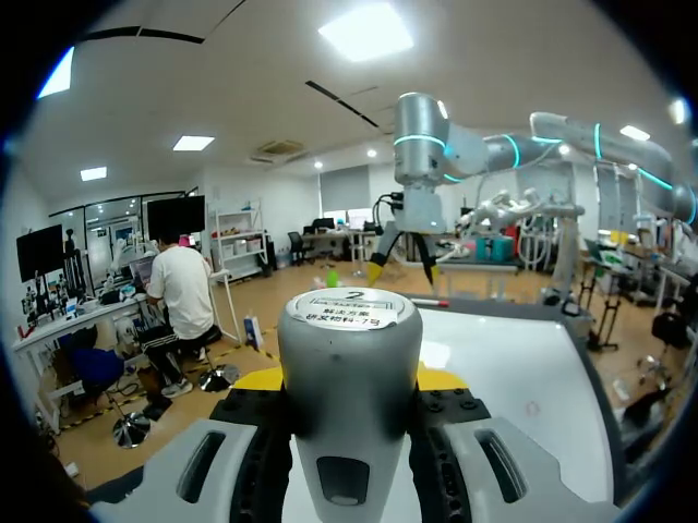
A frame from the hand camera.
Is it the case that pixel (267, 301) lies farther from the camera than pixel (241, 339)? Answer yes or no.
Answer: Yes.
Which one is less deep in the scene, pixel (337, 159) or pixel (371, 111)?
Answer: The nearer one is pixel (371, 111).
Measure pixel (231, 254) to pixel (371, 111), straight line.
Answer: They're about 12.1 feet apart.
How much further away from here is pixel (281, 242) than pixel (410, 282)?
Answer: 5.7 feet, approximately.
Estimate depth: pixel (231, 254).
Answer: Close to 13.9 feet.
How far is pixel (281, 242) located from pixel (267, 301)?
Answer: They're about 8.5 feet apart.
